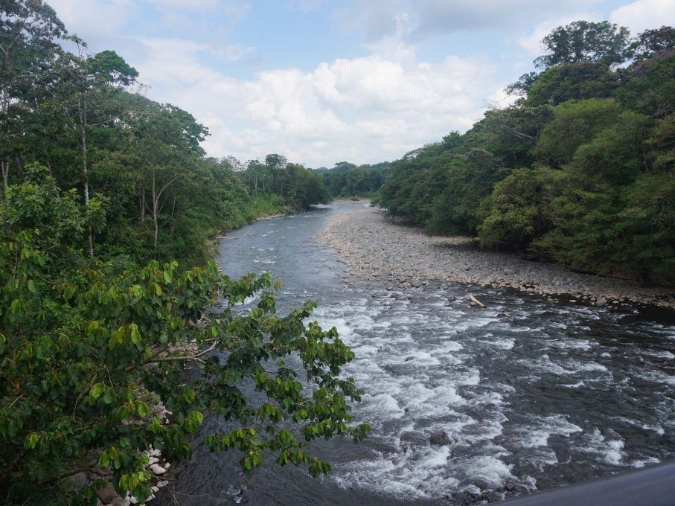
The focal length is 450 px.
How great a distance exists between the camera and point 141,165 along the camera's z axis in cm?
1812

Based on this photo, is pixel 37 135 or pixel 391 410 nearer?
pixel 391 410

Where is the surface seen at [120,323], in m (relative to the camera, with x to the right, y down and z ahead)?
(-2.07, 0.67, 4.27)

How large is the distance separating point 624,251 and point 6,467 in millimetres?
18194

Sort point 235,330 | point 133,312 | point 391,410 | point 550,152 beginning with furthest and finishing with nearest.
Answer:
point 550,152, point 391,410, point 235,330, point 133,312

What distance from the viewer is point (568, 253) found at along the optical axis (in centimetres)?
1840

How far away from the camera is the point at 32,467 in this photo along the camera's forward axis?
4.16 m

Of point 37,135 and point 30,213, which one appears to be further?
point 37,135

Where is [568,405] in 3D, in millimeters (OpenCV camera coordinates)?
(4542, 3013, 9003)

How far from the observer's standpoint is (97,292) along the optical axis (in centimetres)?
400

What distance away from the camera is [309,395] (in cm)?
955

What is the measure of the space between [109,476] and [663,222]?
16.4 metres

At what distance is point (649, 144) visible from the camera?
15925mm

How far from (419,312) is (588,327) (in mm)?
5007

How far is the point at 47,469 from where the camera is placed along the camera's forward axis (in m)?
4.49

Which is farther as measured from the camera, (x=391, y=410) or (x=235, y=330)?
(x=391, y=410)

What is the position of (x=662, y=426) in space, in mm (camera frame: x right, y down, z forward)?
(5791, 3083, 8178)

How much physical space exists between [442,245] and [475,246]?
85.5 inches

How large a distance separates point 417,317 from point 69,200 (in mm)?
10948

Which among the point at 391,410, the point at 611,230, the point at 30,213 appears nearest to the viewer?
the point at 30,213

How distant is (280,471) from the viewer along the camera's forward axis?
7190 millimetres

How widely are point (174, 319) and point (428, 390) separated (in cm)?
698

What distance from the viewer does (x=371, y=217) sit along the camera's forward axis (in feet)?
184
